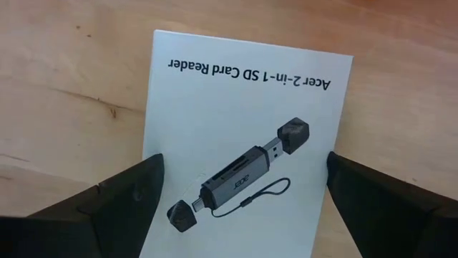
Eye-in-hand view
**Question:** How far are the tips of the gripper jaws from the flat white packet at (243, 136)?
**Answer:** 0.6 in

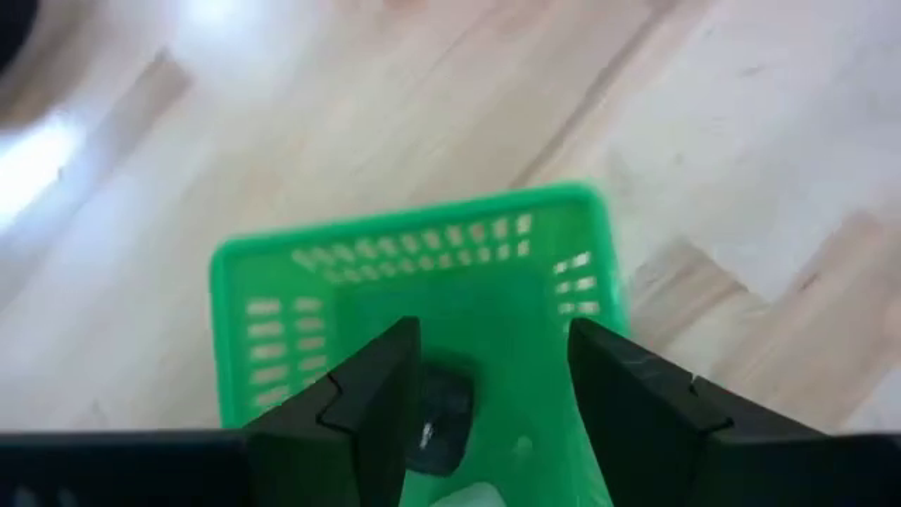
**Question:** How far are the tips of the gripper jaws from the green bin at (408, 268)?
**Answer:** 2.6 in

